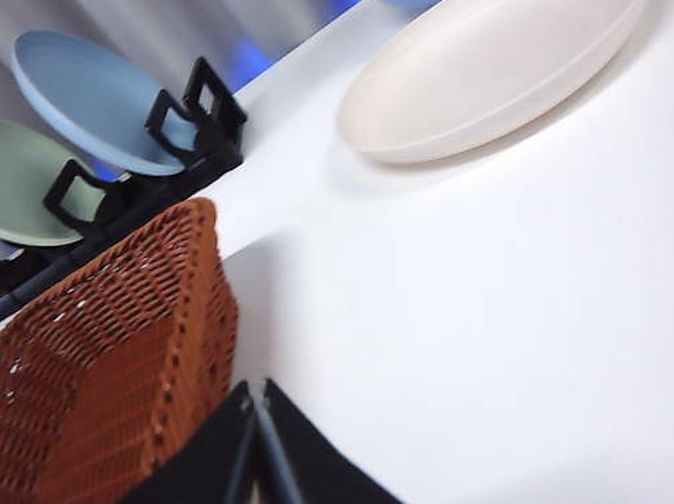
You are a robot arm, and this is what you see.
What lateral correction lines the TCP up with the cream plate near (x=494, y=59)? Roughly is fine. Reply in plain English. For the cream plate near (x=494, y=59): 153 mm to the right.
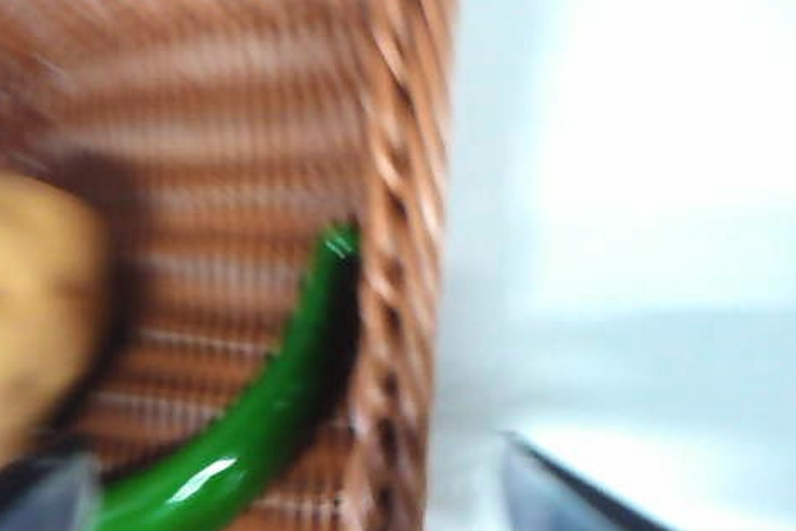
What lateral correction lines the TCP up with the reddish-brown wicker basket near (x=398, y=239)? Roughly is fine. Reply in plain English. For the reddish-brown wicker basket near (x=398, y=239): 18 mm to the right.
